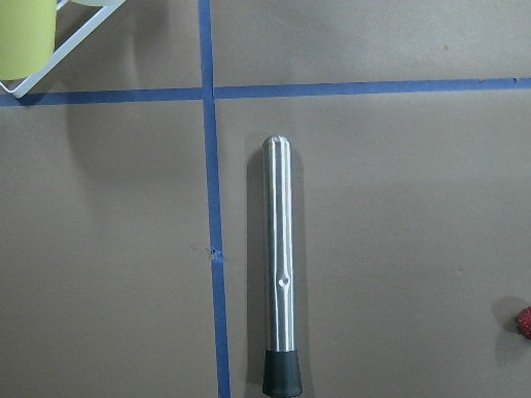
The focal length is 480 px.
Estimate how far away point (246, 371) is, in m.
0.40
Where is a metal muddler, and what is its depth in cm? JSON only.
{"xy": [280, 365], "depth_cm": 37.5}
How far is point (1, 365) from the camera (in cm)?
38.3
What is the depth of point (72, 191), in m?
0.39
